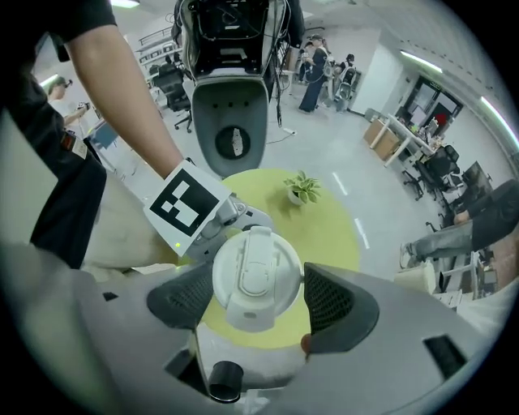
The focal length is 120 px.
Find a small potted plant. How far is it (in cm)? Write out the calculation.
Position in the image: (302, 186)
Opposite edges: (298, 171), (307, 202)
Size in the image = √((307 - 298)² + (202 - 171)²) = 32 px
Actual size ≈ 9.0 cm
Depth = focal length · actual size / size in the image = 120 · 9.0 / 32 = 33.8 cm
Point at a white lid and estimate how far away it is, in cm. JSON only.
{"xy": [251, 279], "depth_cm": 10.6}
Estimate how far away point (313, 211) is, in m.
0.35
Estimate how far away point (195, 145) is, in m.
1.47
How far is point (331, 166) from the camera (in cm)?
139.9
